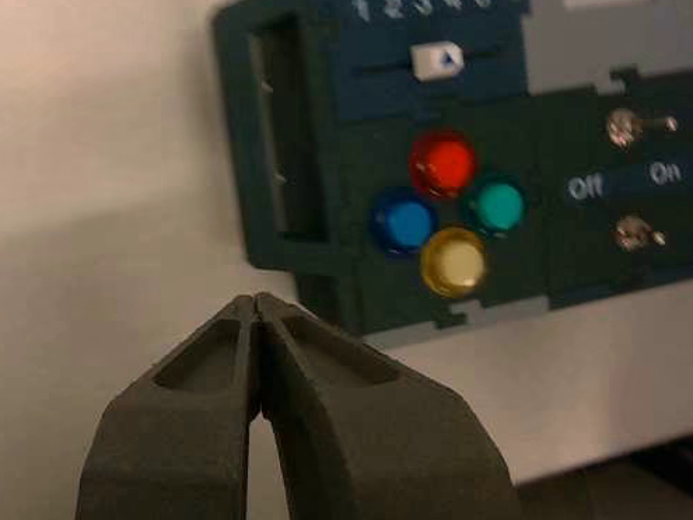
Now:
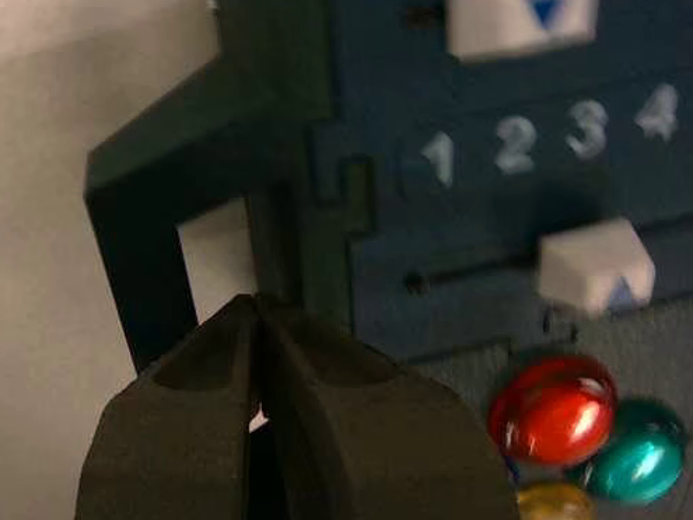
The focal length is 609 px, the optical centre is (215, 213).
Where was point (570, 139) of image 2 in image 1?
[415, 4]
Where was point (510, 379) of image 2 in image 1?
[415, 141]
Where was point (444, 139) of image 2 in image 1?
out of view
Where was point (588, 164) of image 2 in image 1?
[427, 18]
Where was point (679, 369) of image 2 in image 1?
[507, 149]
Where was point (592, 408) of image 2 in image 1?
[459, 151]
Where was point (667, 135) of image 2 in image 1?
[458, 7]
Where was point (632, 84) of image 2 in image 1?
out of view
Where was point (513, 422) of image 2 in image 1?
[420, 162]
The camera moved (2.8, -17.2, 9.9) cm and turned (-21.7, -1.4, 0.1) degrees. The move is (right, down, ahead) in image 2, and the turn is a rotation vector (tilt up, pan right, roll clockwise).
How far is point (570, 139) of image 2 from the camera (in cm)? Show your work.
In image 1: (415, 4)
Lens distortion: small
With the camera's turn undone = (415, 4) rotated by (21.7, 1.4, -0.1) degrees = (483, -314)
Disparity in y = -314 − 139 = -453 px
Pixels from centre = -314 − 213 = -527 px
Depth = (focal length × move down − pixels from centre × move ahead) ÷ disparity = (609 × (-17.2) − (-527) × 9.9) ÷ (-453) = (-10474.8 − (-5217.3)) ÷ (-453) = -5257.5 ÷ (-453) = 11.6 cm
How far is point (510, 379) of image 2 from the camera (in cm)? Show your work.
In image 1: (415, 141)
Lens distortion: small
With the camera's turn undone = (415, 141) rotated by (21.7, 1.4, -0.1) degrees = (459, -119)
Disparity in y = -119 − 379 = -498 px
Pixels from centre = -119 − 213 = -332 px
Depth = (focal length × move down − pixels from centre × move ahead) ÷ disparity = (609 × (-17.2) − (-332) × 9.9) ÷ (-498) = (-10474.8 − (-3286.8)) ÷ (-498) = -7188 ÷ (-498) = 14.4 cm
